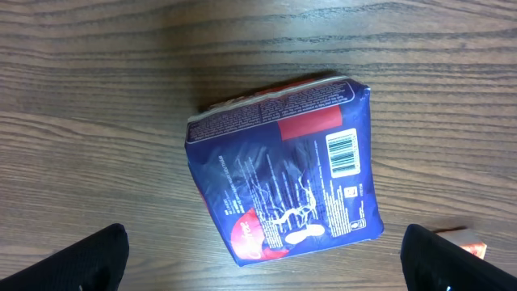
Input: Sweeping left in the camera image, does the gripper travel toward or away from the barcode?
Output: Away from.
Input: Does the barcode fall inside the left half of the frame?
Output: No.
